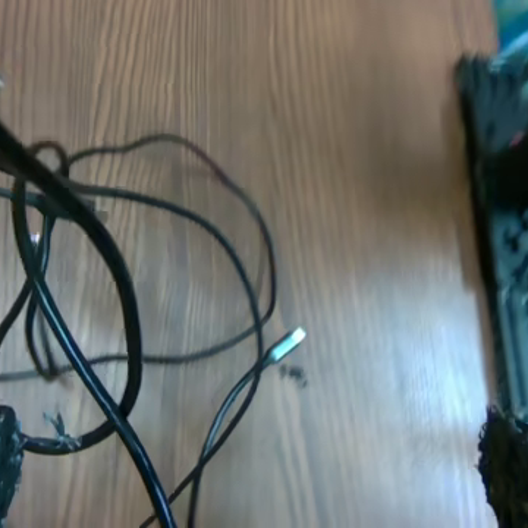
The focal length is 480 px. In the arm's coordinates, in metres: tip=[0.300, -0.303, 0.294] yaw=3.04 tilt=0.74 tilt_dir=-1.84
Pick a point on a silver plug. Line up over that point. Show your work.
Silver plug: at (286, 348)
Spot straight below the gripper: (201, 405)
Offset right in the image ≈ 0.071 m
Offset up in the image ≈ 0.046 m
Image right, in the arm's axes = (cos(yaw), sin(yaw)) = (cos(3.04), sin(3.04)) = (-0.995, 0.101)
Image up, in the arm's axes = (-sin(yaw), cos(yaw)) = (-0.101, -0.995)
Move = offset right × image right + offset up × image up = 0.071 × (-0.995, 0.101) + 0.046 × (-0.101, -0.995) = (-0.075, -0.039) m
Goal = tip + move = (0.300, -0.303) + (-0.075, -0.039) = (0.225, -0.342) m
Distance to move = √((-0.075)² + (-0.039)²) = 0.085 m
Lined up to begin with (within 0.02 m)? 0.085 ≥ 0.02, so no
